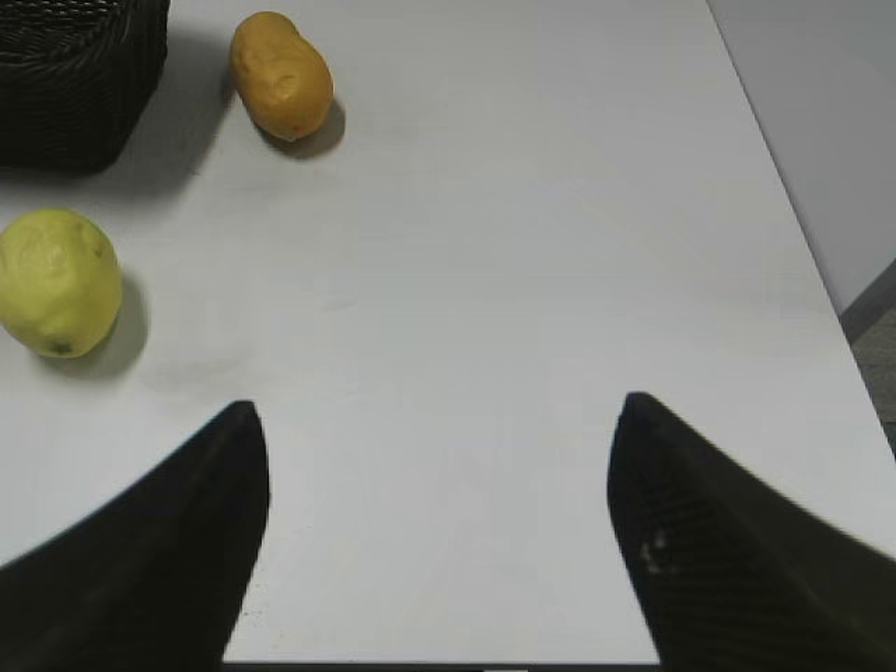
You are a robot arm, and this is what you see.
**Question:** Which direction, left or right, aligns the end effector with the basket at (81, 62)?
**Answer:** left

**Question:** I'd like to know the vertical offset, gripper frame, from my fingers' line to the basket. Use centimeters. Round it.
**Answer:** up: 4 cm

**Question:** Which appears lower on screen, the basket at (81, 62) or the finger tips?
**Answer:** the finger tips

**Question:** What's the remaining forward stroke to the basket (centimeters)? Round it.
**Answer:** about 34 cm

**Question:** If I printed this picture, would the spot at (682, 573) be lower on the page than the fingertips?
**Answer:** yes

